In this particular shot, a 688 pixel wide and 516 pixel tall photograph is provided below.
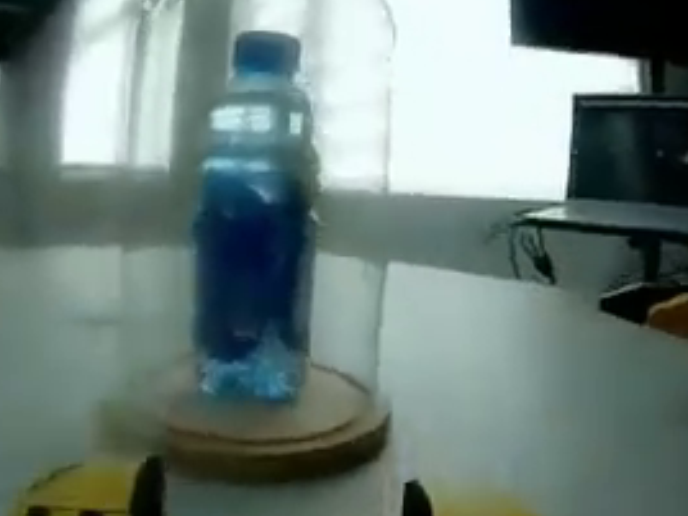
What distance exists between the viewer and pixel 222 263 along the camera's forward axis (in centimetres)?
29.0

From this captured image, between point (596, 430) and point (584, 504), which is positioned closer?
point (584, 504)

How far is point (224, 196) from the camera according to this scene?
0.285m

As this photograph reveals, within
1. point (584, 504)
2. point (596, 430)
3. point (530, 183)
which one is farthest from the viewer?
point (530, 183)

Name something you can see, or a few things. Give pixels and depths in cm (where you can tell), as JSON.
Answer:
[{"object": "clear glass dome cover", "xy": [268, 26]}, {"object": "blue Mizone bottle", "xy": [250, 216], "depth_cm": 28.5}]

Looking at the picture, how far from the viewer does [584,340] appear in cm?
55.5

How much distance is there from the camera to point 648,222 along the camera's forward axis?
2.611ft

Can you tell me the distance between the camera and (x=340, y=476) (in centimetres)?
26.4

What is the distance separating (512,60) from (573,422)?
137.5 cm

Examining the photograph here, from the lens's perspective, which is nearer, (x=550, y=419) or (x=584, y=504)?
(x=584, y=504)

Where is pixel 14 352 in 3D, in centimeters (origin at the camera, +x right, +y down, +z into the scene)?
(-28.7, 8.6, 41.0)

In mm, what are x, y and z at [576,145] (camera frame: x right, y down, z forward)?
(496, -235, 1066)

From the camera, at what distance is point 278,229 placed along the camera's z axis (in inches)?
11.40

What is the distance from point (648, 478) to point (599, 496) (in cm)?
4.0

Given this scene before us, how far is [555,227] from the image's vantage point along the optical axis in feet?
2.780

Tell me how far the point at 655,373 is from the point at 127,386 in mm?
437

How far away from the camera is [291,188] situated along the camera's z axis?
0.288 meters

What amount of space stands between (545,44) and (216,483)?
3.168 feet
